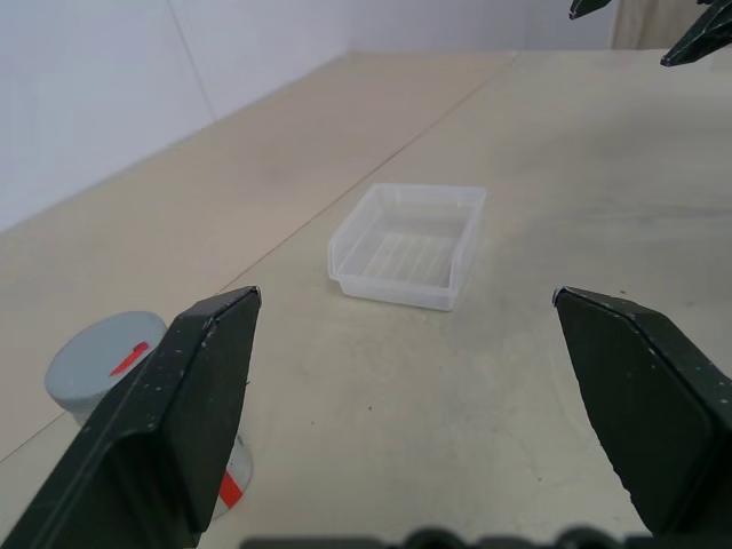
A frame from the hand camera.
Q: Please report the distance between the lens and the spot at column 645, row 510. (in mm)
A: around 73 mm
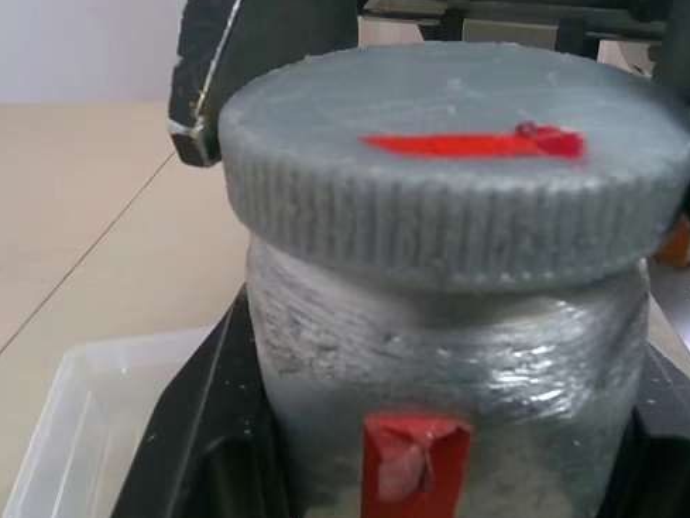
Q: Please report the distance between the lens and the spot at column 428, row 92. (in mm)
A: around 60 mm
